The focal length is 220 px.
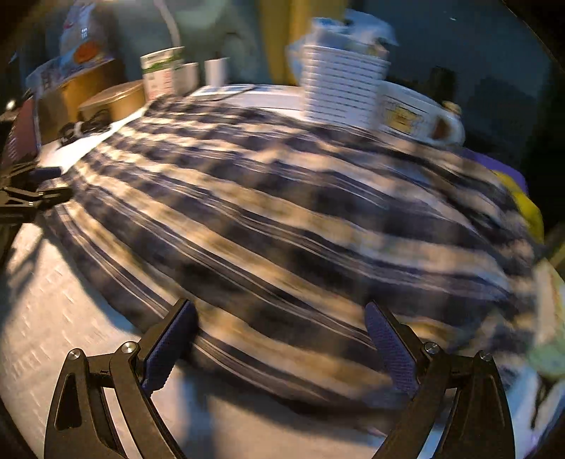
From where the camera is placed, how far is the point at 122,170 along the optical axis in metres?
0.184

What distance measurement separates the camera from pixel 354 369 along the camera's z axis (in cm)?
9.1

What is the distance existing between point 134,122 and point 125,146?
0.085 metres

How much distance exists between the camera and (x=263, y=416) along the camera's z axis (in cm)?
8.3

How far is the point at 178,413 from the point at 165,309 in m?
0.059

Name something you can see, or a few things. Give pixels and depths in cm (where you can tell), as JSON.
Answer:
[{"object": "pants", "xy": [283, 219]}, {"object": "mug", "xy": [420, 117], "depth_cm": 20.6}]

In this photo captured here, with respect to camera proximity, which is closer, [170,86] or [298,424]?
[298,424]

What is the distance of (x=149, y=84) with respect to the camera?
0.262 metres

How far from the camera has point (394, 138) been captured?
22.5 cm

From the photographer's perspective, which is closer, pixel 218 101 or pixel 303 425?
pixel 303 425

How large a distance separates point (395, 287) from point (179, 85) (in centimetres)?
43.9

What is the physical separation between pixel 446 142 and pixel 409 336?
0.296 metres

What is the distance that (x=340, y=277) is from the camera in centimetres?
11.7

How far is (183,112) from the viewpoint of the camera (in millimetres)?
268

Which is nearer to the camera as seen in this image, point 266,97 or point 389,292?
point 389,292

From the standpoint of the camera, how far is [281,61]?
0.271 metres

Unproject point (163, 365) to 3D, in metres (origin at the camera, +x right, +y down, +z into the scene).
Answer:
(-0.048, 0.051, 0.069)

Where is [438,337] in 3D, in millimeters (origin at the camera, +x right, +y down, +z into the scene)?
(91, 55, 92)
